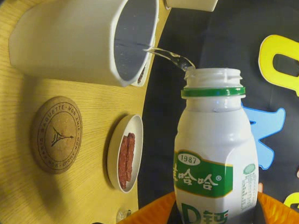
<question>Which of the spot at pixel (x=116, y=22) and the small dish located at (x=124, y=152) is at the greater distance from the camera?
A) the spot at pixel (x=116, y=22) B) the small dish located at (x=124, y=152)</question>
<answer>B) the small dish located at (x=124, y=152)</answer>
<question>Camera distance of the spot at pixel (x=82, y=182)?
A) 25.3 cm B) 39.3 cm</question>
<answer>A) 25.3 cm</answer>
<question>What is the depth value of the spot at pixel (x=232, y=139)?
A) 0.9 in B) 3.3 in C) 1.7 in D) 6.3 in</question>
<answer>B) 3.3 in</answer>
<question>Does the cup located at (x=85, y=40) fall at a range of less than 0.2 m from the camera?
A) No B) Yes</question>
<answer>B) Yes</answer>
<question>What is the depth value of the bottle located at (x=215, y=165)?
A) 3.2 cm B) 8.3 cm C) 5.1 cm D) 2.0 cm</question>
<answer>B) 8.3 cm</answer>
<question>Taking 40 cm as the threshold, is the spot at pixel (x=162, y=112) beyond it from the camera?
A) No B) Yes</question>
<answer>B) Yes</answer>
